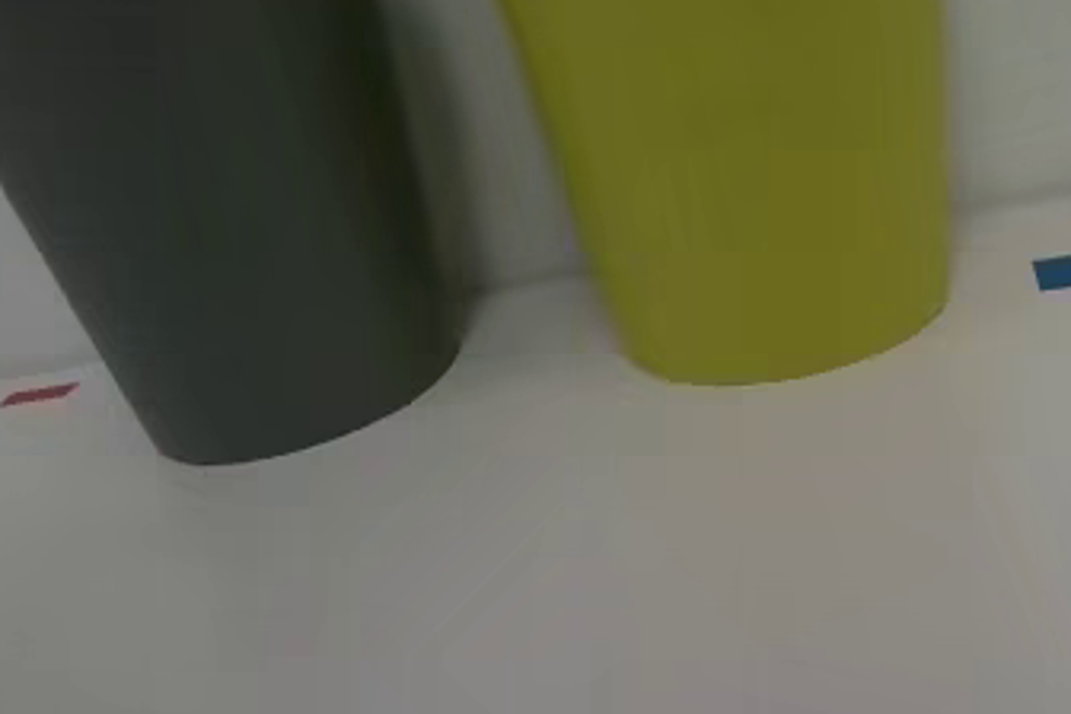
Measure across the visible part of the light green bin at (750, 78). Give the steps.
Real span: about 16.6 cm
Edge pixels: (544, 126), (945, 36)
Span in the image = sqrt((945 - 544)^2 + (126 - 36)^2) = 411 px
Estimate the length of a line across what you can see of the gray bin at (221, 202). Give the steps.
Real span: about 16.7 cm
Edge pixels: (29, 232), (408, 129)
Span in the image = sqrt((408 - 29)^2 + (232 - 129)^2) = 393 px
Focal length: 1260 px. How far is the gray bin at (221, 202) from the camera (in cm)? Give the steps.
Distance from the camera = focal length * real span / span in the image = 1260 * 16.7 / 393 = 53.5 cm
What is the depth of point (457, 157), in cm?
67.8
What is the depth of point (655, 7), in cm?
44.3
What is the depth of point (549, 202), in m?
0.688
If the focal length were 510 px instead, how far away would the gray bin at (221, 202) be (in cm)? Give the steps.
Distance from the camera = focal length * real span / span in the image = 510 * 16.7 / 393 = 21.7 cm
